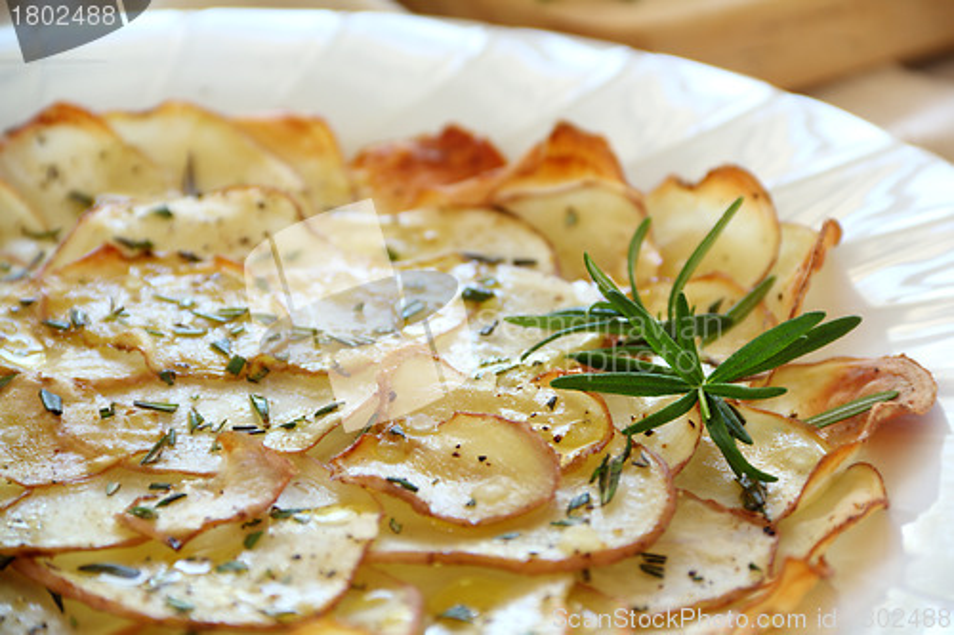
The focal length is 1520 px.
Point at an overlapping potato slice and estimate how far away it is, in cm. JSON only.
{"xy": [231, 563], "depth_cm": 21.9}
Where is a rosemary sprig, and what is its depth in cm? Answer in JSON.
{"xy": [684, 351], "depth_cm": 24.7}
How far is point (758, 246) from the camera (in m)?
0.286
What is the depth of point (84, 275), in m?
0.275
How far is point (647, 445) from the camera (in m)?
0.241
